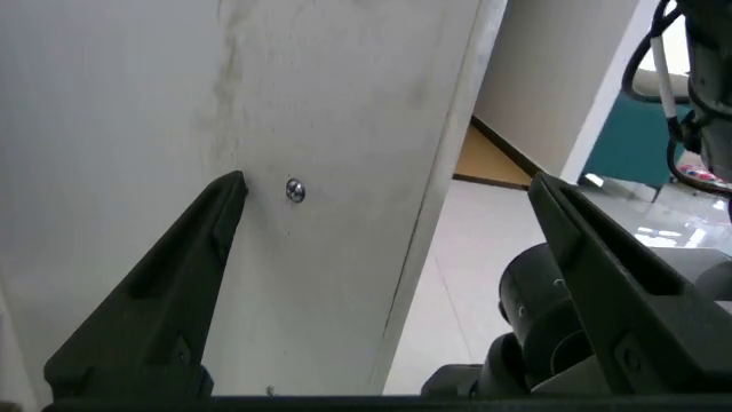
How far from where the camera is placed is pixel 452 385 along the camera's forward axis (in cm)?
31.5

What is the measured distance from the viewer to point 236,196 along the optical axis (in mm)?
118
